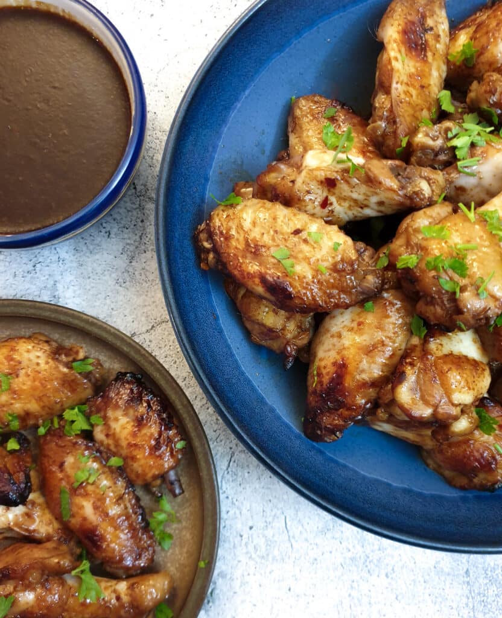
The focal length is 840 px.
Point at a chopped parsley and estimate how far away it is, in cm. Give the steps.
Pixel: (87, 583)
Edges: (80, 563), (95, 602)
Size in the image = √((95 − 80)² + (602 − 563)²) = 42 px
Real size ≈ 2.2 cm
Distance from the camera = focal length × real size ÷ size in the image = 840 × 2.2 ÷ 42 = 44.0 cm
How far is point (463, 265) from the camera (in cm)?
37.5
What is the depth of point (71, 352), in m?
0.455
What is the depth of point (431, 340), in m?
0.409
